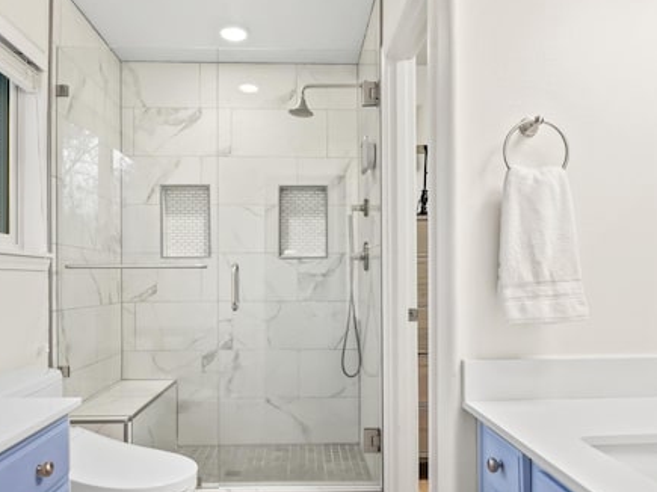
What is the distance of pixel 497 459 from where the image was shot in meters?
1.21

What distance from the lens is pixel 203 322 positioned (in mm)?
2902

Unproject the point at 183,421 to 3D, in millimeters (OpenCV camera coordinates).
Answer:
(-749, 909, 2764)

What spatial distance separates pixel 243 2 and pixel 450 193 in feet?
6.10

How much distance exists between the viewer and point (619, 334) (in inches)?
57.2

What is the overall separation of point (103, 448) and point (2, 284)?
73 cm

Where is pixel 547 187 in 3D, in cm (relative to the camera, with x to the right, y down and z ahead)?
(54, -14, 137)

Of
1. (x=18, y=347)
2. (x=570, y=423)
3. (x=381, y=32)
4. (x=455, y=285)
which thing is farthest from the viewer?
(x=381, y=32)

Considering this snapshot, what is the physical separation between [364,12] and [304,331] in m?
1.66

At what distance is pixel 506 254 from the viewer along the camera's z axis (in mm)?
1370

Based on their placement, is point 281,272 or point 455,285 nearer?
point 455,285

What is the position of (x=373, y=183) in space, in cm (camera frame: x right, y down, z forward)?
(22, -30, 267)

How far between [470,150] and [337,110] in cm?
159

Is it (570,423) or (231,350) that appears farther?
(231,350)

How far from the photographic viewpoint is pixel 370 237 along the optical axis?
8.87ft

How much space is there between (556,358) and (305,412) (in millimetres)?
1666

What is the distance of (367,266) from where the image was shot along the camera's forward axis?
2.74 m

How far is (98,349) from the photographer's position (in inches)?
112

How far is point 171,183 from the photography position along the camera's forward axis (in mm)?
2944

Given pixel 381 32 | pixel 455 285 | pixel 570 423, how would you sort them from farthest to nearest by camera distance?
1. pixel 381 32
2. pixel 455 285
3. pixel 570 423

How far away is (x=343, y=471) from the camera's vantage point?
8.55ft

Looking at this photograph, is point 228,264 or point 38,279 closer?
point 38,279

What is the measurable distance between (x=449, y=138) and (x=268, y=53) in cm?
187
